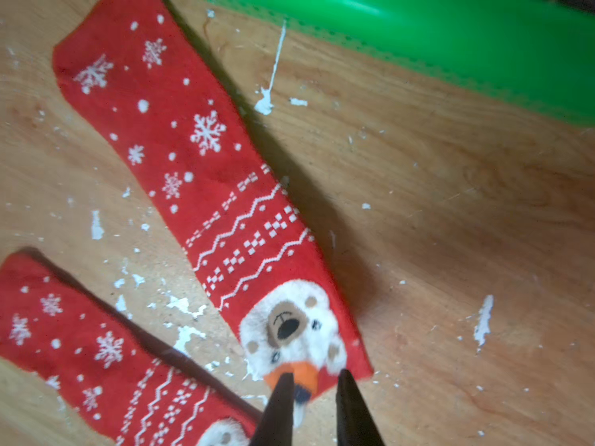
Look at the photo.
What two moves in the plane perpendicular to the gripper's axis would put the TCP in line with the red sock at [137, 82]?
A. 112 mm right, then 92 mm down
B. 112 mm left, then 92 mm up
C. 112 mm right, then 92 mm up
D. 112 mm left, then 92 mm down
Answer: B
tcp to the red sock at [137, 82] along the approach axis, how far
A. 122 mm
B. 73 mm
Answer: A
